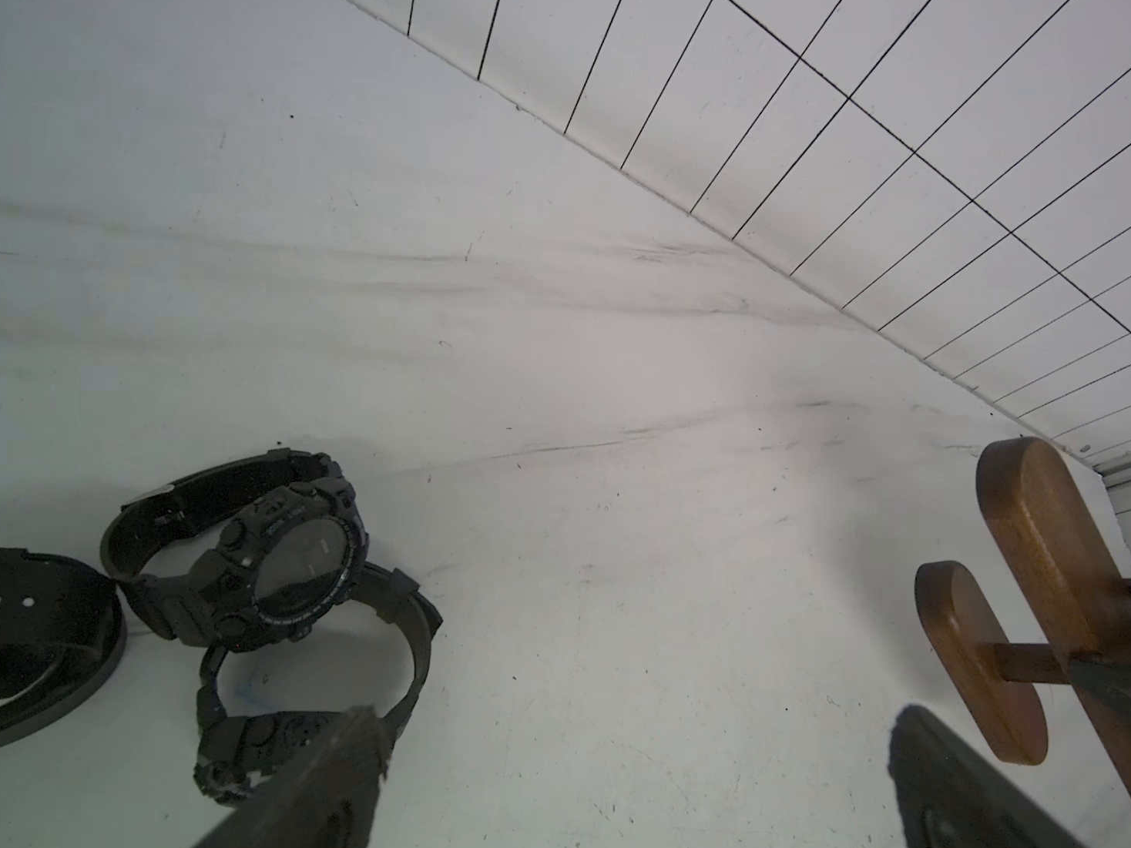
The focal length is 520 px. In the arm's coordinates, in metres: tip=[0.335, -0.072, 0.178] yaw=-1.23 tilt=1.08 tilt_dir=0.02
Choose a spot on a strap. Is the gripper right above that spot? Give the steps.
Strap: at (246, 746)
Where the gripper would land: (428, 745)
Gap right in the picture ≈ -0.062 m
Gap up in the picture ≈ 0.000 m
Picture right, in the arm's axes = (cos(yaw), sin(yaw)) = (cos(-1.23), sin(-1.23)) = (0.334, -0.942)
Picture up, in the arm's axes = (-sin(yaw), cos(yaw)) = (0.942, 0.334)
Move = gap right × picture right + gap up × picture up = -0.062 × (0.334, -0.942) + 0.000 × (0.942, 0.334) = (-0.021, 0.058) m
Target = tip + move = (0.335, -0.072) + (-0.021, 0.058) = (0.314, -0.014) m
Distance to move = √((-0.021)² + 0.058²) = 0.062 m
Lined up (within 0.02 m)? 0.062 ≥ 0.02, so no
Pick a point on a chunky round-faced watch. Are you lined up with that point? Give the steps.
Chunky round-faced watch: at (262, 585)
Where the gripper would land: (428, 745)
Gap right in the picture ≈ -0.070 m
Gap up in the picture ≈ 0.041 m
Picture right, in the arm's axes = (cos(yaw), sin(yaw)) = (cos(-1.23), sin(-1.23)) = (0.334, -0.942)
Picture up, in the arm's axes = (-sin(yaw), cos(yaw)) = (0.942, 0.334)
Move = gap right × picture right + gap up × picture up = -0.070 × (0.334, -0.942) + 0.041 × (0.942, 0.334) = (0.015, 0.080) m
Target = tip + move = (0.335, -0.072) + (0.015, 0.080) = (0.350, 0.008) m
Distance to move = √(0.015² + 0.080²) = 0.081 m
Lined up (within 0.02 m)? 0.081 ≥ 0.02, so no
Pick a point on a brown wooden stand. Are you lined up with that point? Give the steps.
Brown wooden stand: at (1032, 508)
Where the gripper would land: (428, 745)
Gap right in the picture ≈ 0.216 m
Gap up in the picture ≈ 0.087 m
Picture right, in the arm's axes = (cos(yaw), sin(yaw)) = (cos(-1.23), sin(-1.23)) = (0.334, -0.942)
Picture up, in the arm's axes = (-sin(yaw), cos(yaw)) = (0.942, 0.334)
Move = gap right × picture right + gap up × picture up = 0.216 × (0.334, -0.942) + 0.087 × (0.942, 0.334) = (0.154, -0.174) m
Target = tip + move = (0.335, -0.072) + (0.154, -0.174) = (0.489, -0.246) m
Distance to move = √(0.154² + (-0.174)²) = 0.232 m
Lined up (within 0.02 m)? 0.232 ≥ 0.02, so no
